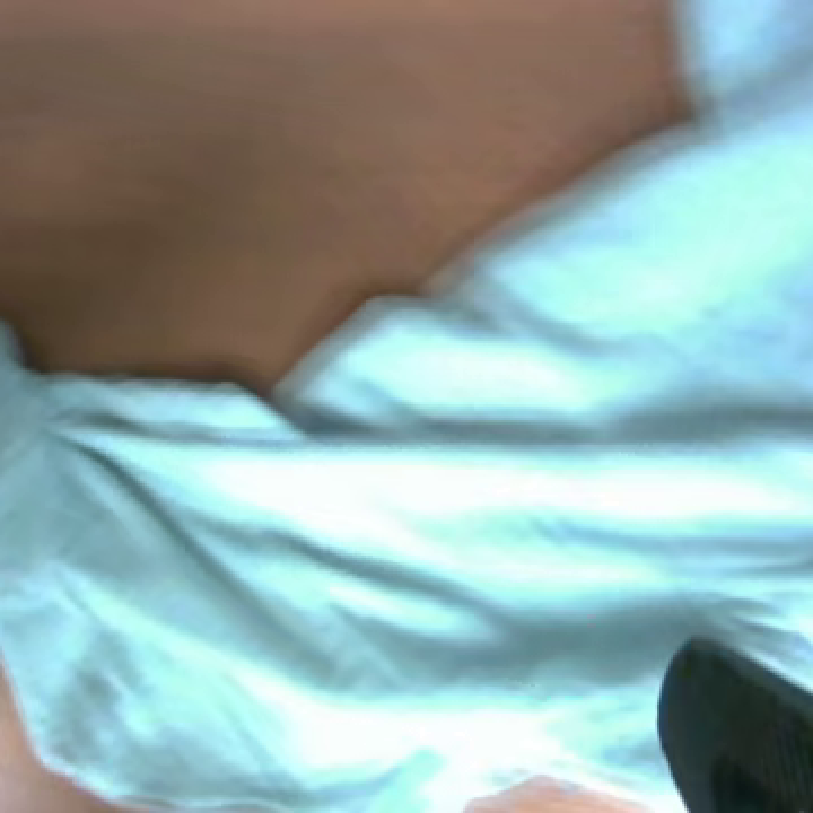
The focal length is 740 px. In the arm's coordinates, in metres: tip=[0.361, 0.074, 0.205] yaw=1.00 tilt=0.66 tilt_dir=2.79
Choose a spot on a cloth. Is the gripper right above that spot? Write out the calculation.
Cloth: at (346, 590)
Spot straight below the gripper: (414, 599)
Gap right in the picture ≈ -0.027 m
Gap up in the picture ≈ 0.003 m
Picture right, in the arm's axes = (cos(yaw), sin(yaw)) = (cos(1.00), sin(1.00)) = (0.540, 0.841)
Picture up, in the arm's axes = (-sin(yaw), cos(yaw)) = (-0.841, 0.540)
Move = gap right × picture right + gap up × picture up = -0.027 × (0.540, 0.841) + 0.003 × (-0.841, 0.540) = (-0.017, -0.021) m
Target = tip + move = (0.361, 0.074) + (-0.017, -0.021) = (0.344, 0.053) m
Length of the move = √((-0.017)² + (-0.021)²) = 0.027 m
Lined up (within 0.02 m)? 0.027 ≥ 0.02, so no
